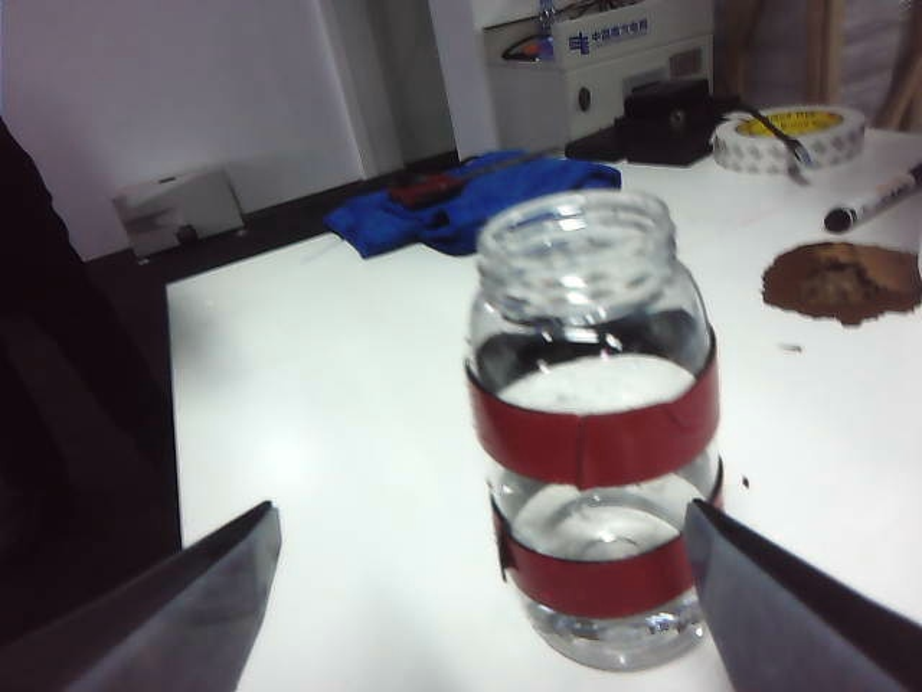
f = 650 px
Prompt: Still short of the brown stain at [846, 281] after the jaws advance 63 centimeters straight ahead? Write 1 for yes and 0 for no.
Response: 0

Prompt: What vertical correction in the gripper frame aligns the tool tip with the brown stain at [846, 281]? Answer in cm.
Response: 7.8 down

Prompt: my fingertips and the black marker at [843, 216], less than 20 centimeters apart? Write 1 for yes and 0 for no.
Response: 0

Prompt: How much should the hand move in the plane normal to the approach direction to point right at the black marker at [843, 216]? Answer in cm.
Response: 23.6 right; 6.5 down

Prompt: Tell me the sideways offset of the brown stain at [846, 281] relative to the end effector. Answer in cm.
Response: 21.0 right

